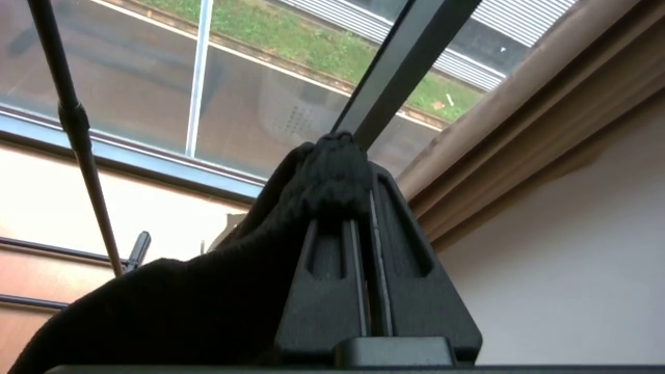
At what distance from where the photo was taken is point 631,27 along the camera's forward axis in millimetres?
418

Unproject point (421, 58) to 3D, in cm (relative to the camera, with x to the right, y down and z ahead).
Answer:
(15.3, -21.8, 55.3)

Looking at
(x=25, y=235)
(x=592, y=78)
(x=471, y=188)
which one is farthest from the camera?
(x=25, y=235)

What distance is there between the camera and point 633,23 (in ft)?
1.37

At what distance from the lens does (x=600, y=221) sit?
0.55 meters

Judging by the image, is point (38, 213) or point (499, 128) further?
point (38, 213)

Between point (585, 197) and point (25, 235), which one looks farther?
point (25, 235)

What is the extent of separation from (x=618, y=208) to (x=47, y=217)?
1497 millimetres

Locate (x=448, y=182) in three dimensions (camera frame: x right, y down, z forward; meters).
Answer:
(0.247, -0.015, 0.695)

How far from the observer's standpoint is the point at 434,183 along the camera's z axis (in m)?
0.73

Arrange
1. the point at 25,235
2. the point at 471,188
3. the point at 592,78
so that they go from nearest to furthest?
the point at 592,78
the point at 471,188
the point at 25,235

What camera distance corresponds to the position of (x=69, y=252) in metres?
1.06

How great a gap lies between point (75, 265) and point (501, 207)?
1.25 metres

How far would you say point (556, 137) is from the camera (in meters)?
0.55

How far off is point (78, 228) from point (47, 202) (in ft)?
0.42

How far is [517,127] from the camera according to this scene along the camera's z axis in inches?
22.02

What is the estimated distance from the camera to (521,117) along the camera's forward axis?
557mm

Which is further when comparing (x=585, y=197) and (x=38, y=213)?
(x=38, y=213)

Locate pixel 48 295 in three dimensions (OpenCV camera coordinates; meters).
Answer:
(-0.859, 0.324, 1.010)

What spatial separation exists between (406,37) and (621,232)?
0.46m

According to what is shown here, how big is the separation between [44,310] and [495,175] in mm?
1286

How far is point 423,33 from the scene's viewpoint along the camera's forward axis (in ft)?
1.70

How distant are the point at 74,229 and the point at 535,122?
1335mm
